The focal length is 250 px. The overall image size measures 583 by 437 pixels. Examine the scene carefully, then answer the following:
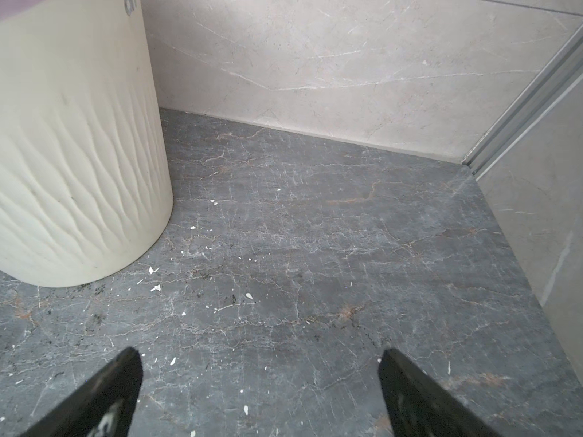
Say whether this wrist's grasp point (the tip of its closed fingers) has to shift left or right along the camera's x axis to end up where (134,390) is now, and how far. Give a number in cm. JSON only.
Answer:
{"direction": "left", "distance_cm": 3.4}

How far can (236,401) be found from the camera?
233mm

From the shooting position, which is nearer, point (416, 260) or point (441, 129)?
point (416, 260)

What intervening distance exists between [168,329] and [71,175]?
172 mm

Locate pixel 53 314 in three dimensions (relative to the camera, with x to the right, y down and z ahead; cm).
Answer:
(-25.8, 9.8, 23.5)

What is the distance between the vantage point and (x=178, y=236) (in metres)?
0.32

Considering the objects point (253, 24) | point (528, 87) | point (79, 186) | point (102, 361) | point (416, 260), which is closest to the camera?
point (79, 186)

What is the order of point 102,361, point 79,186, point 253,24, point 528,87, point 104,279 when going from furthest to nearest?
1. point 528,87
2. point 253,24
3. point 104,279
4. point 102,361
5. point 79,186

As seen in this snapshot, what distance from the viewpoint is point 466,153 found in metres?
0.57

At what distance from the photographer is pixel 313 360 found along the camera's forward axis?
0.27m

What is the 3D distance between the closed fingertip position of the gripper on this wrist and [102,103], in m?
0.19

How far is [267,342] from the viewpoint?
0.27m

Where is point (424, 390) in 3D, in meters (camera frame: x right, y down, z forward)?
(0.037, 0.046, 0.075)

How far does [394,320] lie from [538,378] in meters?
0.16

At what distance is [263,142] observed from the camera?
47.2 centimetres

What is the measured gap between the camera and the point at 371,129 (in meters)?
0.54

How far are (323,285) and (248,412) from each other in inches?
6.05

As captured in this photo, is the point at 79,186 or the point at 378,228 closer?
the point at 79,186

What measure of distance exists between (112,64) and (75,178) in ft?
0.28

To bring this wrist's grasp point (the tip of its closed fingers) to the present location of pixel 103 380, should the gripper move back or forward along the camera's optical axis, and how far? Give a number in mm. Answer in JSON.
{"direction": "back", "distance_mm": 28}

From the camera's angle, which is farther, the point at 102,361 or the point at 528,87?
the point at 528,87

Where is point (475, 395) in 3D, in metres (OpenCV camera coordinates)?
(0.192, 0.176, 0.287)

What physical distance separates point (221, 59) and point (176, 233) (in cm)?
32.3

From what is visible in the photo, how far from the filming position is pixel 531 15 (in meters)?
0.40

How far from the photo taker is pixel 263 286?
30.6cm

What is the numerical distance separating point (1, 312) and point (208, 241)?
0.751 ft

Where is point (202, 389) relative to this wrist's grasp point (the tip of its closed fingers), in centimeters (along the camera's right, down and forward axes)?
(-7.5, 10.7, 13.8)
